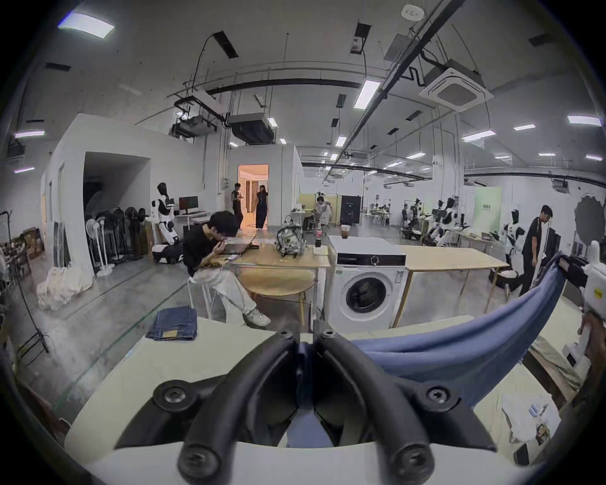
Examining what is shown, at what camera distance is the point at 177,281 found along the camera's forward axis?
232.8 centimetres

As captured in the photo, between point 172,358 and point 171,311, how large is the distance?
33.3 cm

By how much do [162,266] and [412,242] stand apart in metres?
7.096

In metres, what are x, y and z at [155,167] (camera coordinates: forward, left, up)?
(3.281, 3.762, 1.926)

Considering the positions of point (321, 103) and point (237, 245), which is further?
point (321, 103)

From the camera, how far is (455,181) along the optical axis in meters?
4.688

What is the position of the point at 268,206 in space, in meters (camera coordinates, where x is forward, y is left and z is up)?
(6.116, 1.217, 1.290)

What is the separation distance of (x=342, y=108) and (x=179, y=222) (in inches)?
289.25

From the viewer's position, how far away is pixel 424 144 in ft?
18.433

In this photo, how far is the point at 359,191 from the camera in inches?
295.56

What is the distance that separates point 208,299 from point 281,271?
0.812 metres

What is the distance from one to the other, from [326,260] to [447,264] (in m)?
1.198

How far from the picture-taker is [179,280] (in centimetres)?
234.7

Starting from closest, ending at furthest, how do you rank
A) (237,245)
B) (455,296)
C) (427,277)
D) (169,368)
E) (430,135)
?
1. (169,368)
2. (237,245)
3. (455,296)
4. (427,277)
5. (430,135)

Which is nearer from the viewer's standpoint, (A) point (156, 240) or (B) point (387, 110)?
(A) point (156, 240)

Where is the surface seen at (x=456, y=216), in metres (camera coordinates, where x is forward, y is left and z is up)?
(3.113, -3.514, 0.608)

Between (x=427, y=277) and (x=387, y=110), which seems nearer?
(x=427, y=277)

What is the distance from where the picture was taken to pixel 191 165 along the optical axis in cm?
467.6

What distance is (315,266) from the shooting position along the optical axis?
4.435 ft

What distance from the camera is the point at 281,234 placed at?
155.1 centimetres

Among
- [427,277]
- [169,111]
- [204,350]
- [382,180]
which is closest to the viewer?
[204,350]

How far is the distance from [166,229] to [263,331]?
3.187 m

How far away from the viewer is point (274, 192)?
6.014 meters
